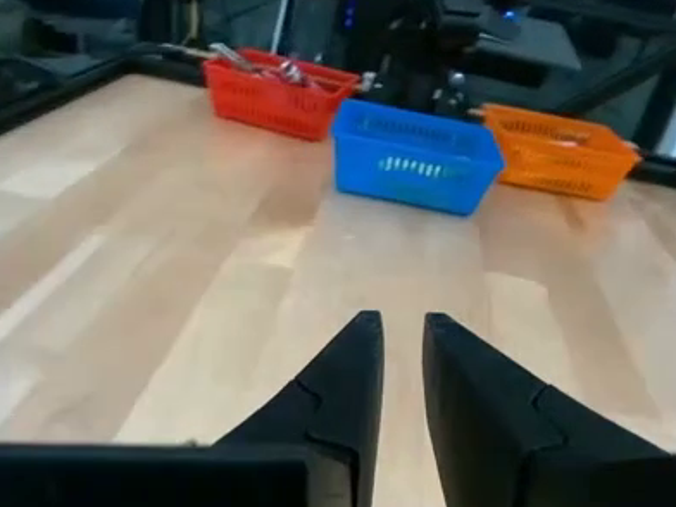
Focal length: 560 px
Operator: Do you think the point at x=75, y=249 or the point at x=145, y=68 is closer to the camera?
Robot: the point at x=75, y=249
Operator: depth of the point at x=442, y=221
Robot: 50.1 cm
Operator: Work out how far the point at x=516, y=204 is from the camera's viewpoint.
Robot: 56.7 cm
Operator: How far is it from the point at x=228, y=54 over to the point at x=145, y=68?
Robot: 15.7 cm
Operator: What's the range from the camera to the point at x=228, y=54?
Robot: 62.5 cm
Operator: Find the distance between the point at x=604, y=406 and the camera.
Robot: 32.7 cm
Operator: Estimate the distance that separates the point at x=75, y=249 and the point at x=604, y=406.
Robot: 34.5 cm
